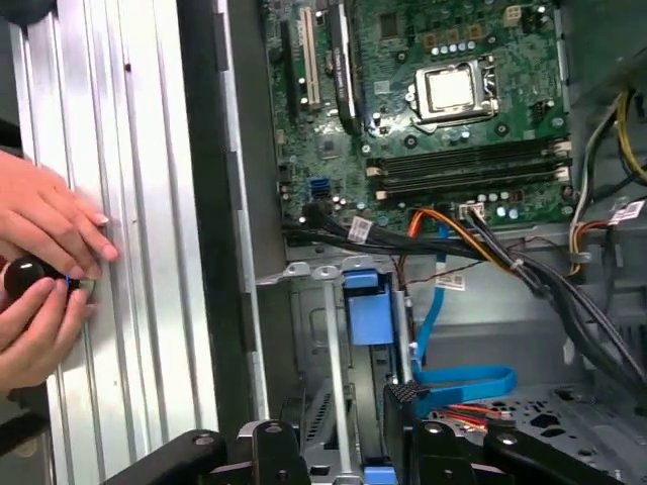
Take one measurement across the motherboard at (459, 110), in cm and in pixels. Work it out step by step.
Actual size ~ 24.9 cm
Opposite edges: (274, 117), (567, 107)
Apparent size = sqrt((567 - 274)**2 + (117 - 107)**2) = 293 px
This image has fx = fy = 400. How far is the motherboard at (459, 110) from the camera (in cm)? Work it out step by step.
Distance = focal length * actual size / apparent size = 400 * 24.9 / 293 = 34.0 cm
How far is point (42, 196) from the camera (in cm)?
39.4
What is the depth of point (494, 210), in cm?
33.4
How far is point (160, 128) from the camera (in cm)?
41.2
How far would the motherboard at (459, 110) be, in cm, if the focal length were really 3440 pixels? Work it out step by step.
Distance = focal length * actual size / apparent size = 3440 * 24.9 / 293 = 292.3 cm
